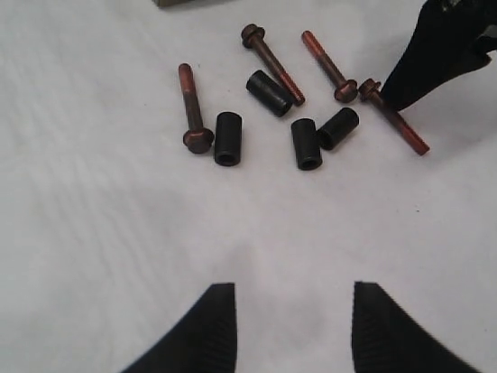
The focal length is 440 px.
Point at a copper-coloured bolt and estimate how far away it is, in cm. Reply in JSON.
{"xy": [370, 88], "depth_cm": 34.5}
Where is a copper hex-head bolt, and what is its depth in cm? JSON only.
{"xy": [345, 94], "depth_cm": 33.9}
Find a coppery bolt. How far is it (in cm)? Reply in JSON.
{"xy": [199, 137], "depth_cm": 28.0}
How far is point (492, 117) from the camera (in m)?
0.39
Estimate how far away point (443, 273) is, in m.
0.30
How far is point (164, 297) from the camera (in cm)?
24.4
